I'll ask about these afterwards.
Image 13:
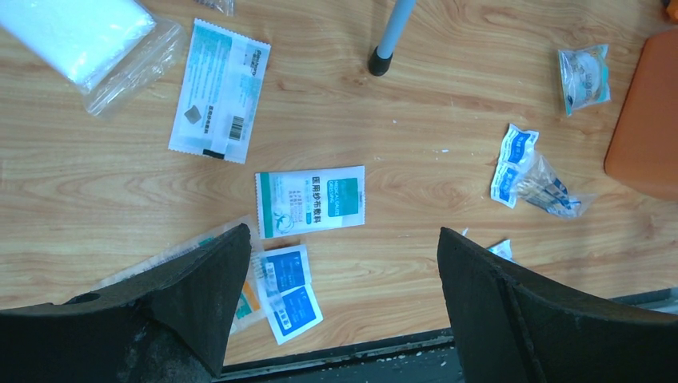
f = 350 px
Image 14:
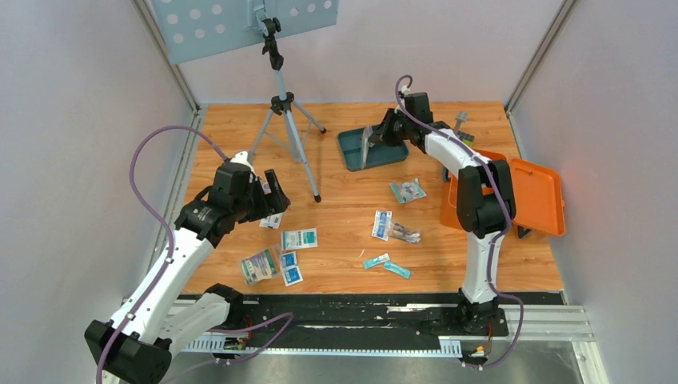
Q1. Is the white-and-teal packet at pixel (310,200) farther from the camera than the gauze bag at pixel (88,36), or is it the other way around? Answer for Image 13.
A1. The white-and-teal packet

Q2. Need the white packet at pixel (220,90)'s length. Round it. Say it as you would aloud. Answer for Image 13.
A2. Ten centimetres

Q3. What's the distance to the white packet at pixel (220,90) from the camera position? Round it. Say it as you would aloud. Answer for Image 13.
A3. Twenty-eight centimetres

